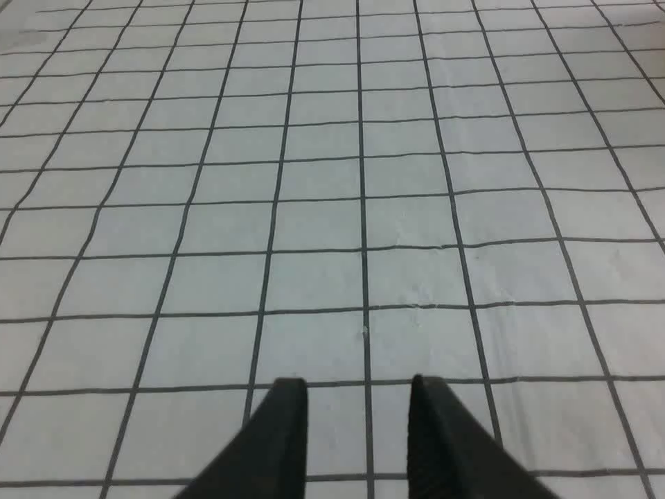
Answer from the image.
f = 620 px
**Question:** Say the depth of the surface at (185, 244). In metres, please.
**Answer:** about 0.324 metres

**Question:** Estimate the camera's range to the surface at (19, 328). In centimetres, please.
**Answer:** about 28.7 centimetres

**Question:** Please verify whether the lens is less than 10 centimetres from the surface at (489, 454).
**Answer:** yes

